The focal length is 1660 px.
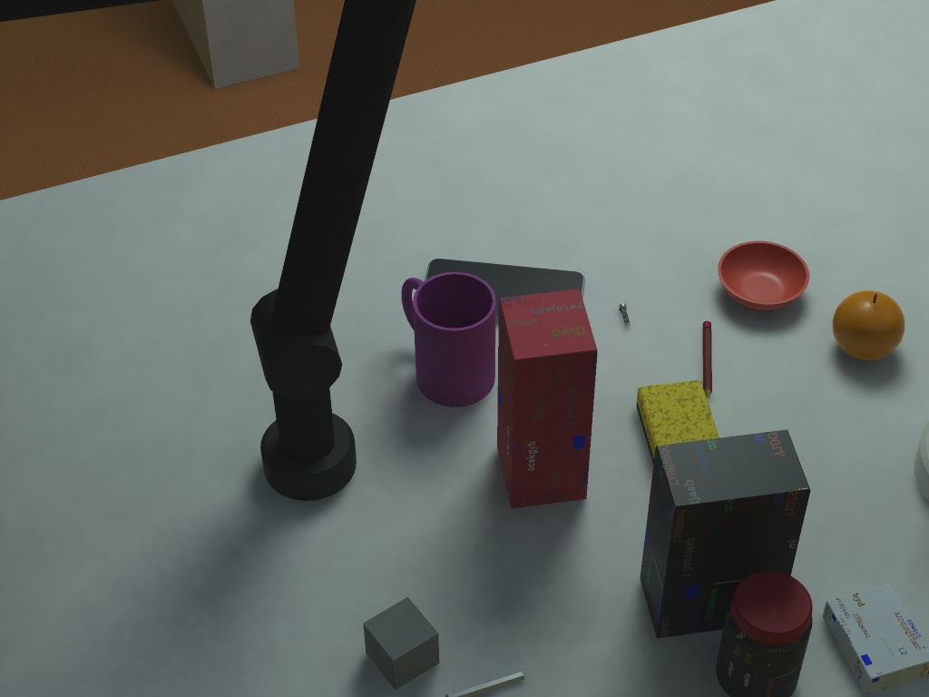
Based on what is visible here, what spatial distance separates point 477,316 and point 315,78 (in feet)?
5.38

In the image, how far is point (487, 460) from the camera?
1468 millimetres

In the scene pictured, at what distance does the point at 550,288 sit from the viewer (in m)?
1.60

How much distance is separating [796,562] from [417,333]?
38.1 centimetres

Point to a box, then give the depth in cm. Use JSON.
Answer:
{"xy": [718, 525], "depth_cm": 123.8}

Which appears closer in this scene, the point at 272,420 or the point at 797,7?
the point at 272,420

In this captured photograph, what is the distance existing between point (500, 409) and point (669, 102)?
0.54 metres

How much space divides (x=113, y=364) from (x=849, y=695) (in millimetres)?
723

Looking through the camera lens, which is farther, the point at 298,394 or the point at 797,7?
the point at 797,7

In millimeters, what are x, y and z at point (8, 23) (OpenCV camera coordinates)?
(-874, -623, 3184)

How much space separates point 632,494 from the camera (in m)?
1.44

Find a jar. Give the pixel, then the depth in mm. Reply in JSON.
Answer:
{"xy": [765, 636], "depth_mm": 1223}

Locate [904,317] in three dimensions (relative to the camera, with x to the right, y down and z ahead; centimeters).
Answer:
(40.3, -2.9, 152.5)

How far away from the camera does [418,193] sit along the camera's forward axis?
5.615 feet

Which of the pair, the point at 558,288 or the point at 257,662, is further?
the point at 558,288

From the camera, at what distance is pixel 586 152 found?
69.09 inches

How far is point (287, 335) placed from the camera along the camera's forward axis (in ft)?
4.31

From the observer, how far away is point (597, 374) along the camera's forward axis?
153.8 centimetres

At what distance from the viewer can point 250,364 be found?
61.00 inches
